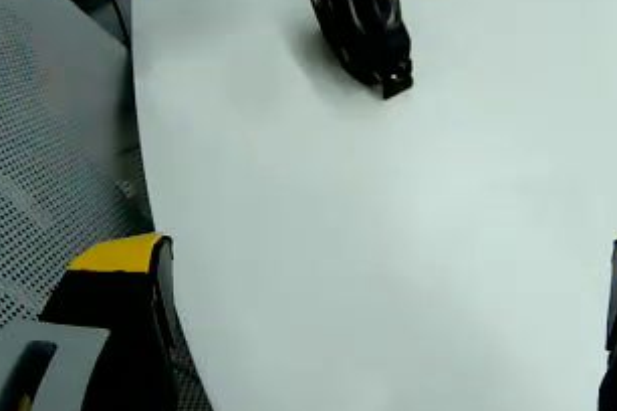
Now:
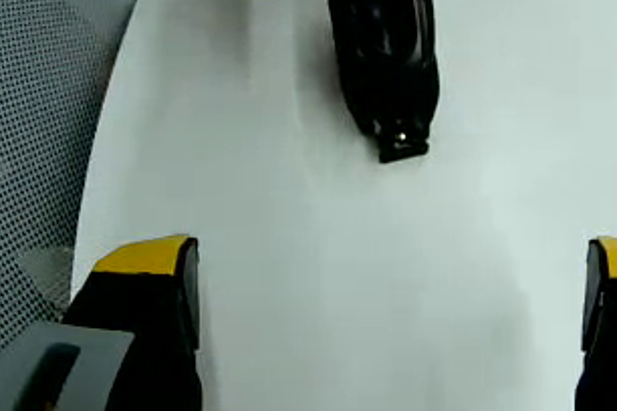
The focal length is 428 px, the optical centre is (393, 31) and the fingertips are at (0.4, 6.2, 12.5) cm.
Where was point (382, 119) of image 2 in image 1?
[378, 70]
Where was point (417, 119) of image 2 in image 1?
[401, 62]
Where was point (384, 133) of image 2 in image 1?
[383, 77]
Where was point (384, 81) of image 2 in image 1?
[374, 41]
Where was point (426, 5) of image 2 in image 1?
out of view
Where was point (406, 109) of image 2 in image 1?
[392, 56]
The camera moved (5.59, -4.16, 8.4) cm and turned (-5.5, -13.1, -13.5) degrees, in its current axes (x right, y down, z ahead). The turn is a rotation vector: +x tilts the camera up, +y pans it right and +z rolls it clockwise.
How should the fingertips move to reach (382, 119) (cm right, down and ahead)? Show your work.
In image 1: (378, 70)
Lens distortion: small
Without the rotation = (378, 70) rotated by (5.5, 13.1, 13.5) degrees = (472, 36)
Parallax in x = 472 - 382 = 90 px
Pixels from centre = 472 - 393 = 79 px
Depth = (focal length * move right - pixels from centre * move ahead) / parallax = (428 * 5.59 - 79 * 8.4) / 90 = (2392.52 - 663.6) / 90 = 1728.92 / 90 = 19.2 cm
Right of the camera = (x - centre x) * depth / focal length = (382 - 393) * 19.2 / 428 = -0.5 cm
Down from the camera = (y - centre y) * depth / focal length = (119 - 31) * 19.2 / 428 = 3.9 cm
From the fingertips = (right, down, depth) - fingertips = (-0.5, 3.9, 19.2) - (0.4, 6.2, 12.5) = (-0.9, -2.3, 6.7) cm
Between the fingers? no
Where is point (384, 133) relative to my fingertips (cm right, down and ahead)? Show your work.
In image 1: (383, 77)
Lens distortion: small
Without the rotation = (383, 77) rotated by (5.5, 13.1, 13.5) degrees = (475, 44)
Parallax in x = 475 - 384 = 91 px
Pixels from centre = 475 - 393 = 82 px
Depth = (focal length * move right - pixels from centre * move ahead) / parallax = (428 * 5.59 - 82 * 8.4) / 91 = (2392.52 - 688.8) / 91 = 1703.72 / 91 = 18.7 cm
Right of the camera = (x - centre x) * depth / focal length = (384 - 393) * 18.7 / 428 = -0.4 cm
Down from the camera = (y - centre y) * depth / focal length = (133 - 31) * 18.7 / 428 = 4.5 cm
From the fingertips = (right, down, depth) - fingertips = (-0.4, 4.5, 18.7) - (0.4, 6.2, 12.5) = (-0.8, -1.7, 6.2) cm
Between the fingers? no
